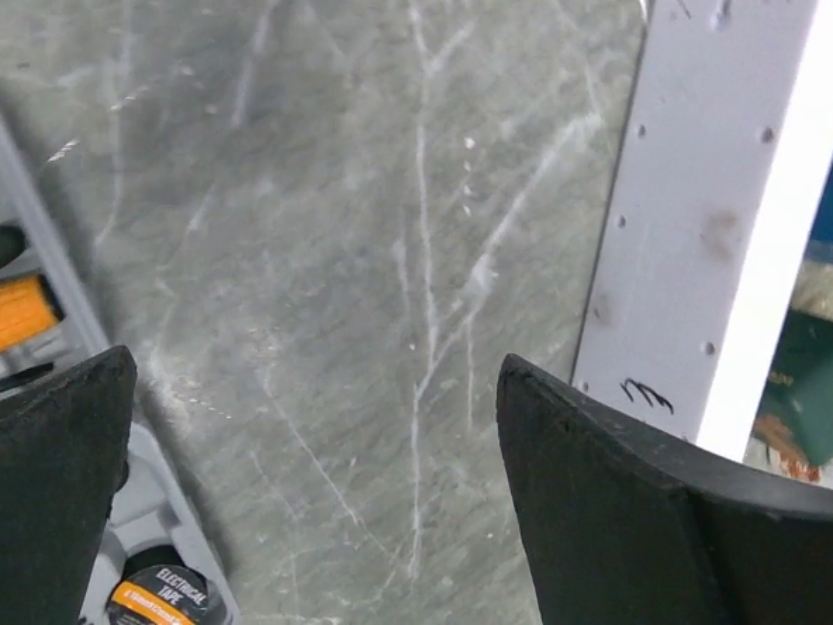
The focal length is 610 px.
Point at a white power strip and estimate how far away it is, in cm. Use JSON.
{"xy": [761, 11], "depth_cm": 22.3}
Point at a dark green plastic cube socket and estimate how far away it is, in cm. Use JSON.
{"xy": [828, 392], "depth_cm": 29.6}
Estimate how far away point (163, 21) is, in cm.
21.9
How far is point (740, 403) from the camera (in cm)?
24.6
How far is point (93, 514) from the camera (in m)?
0.122
